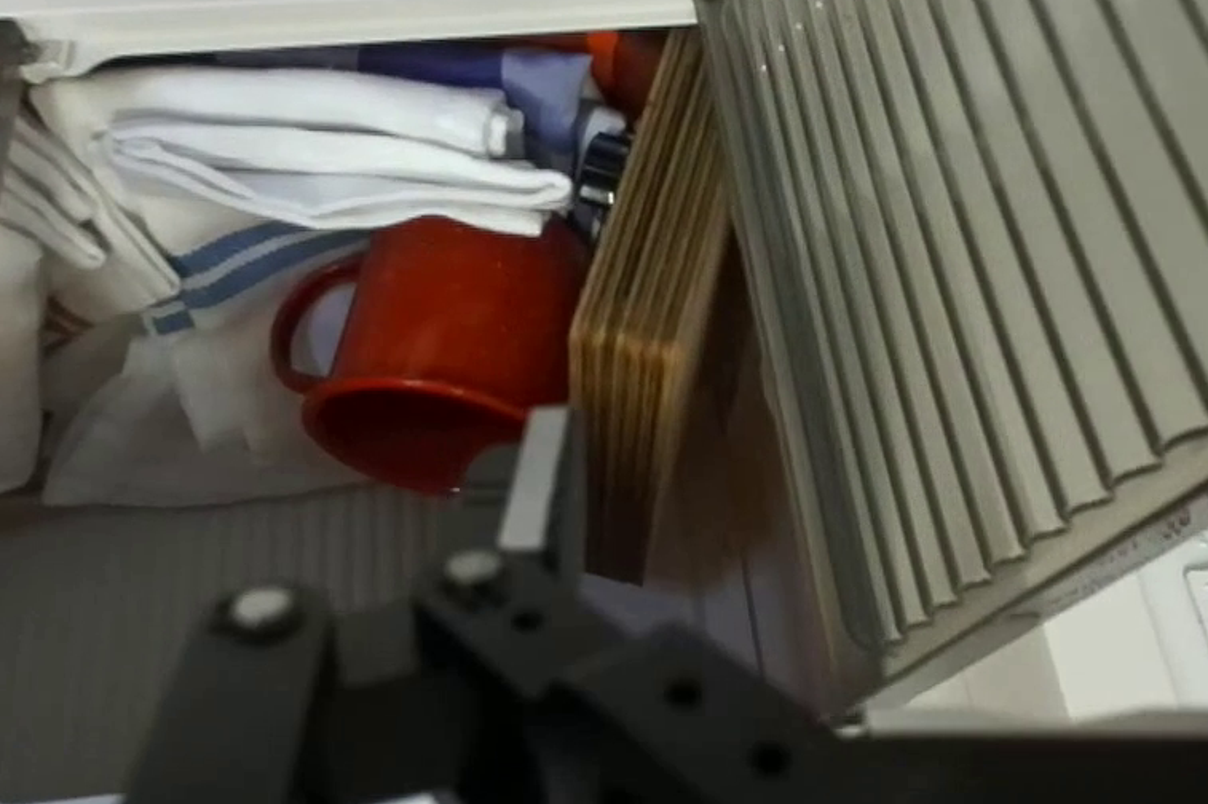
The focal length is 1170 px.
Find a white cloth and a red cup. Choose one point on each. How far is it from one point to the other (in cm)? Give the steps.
White cloth: at (318, 179), depth ≈ 33.9 cm
Red cup: at (453, 350), depth ≈ 34.7 cm
Offset in the image plane ≈ 6.2 cm
Depth offset = 34.7 - 33.9 = 0.8 cm
Straight-line distance = √(offset in the image plane² + depth offset²) = √(6.2² + 0.8²) = 6.3 cm
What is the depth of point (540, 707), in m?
0.097
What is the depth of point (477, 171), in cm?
33.9
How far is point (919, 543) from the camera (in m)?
0.233
